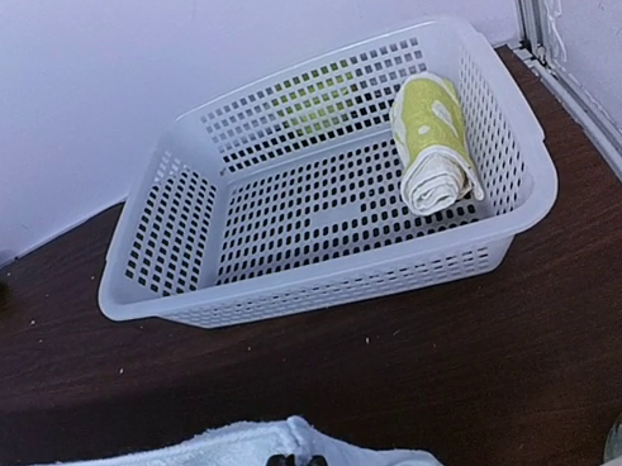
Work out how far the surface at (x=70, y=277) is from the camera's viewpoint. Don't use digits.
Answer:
fifty-six centimetres
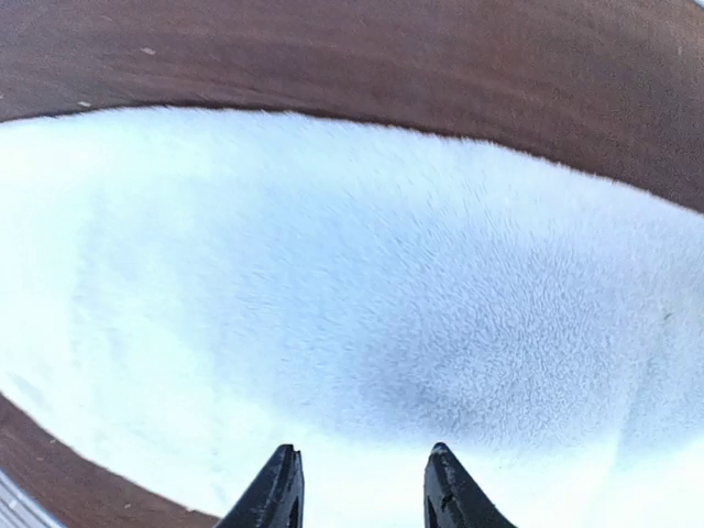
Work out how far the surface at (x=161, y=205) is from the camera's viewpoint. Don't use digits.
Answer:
thirteen centimetres
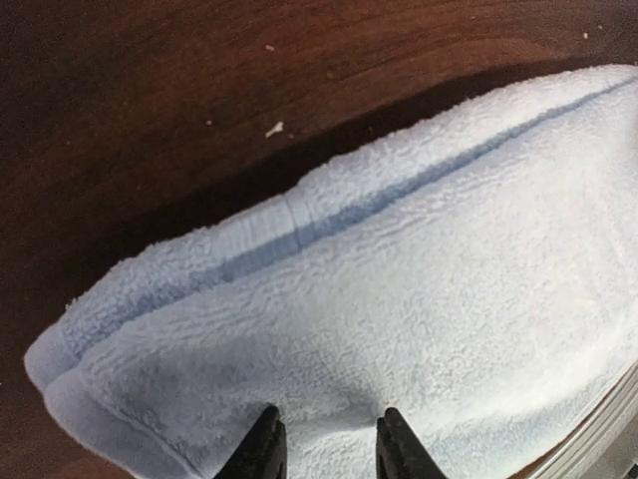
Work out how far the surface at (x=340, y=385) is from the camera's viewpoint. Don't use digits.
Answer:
nine centimetres
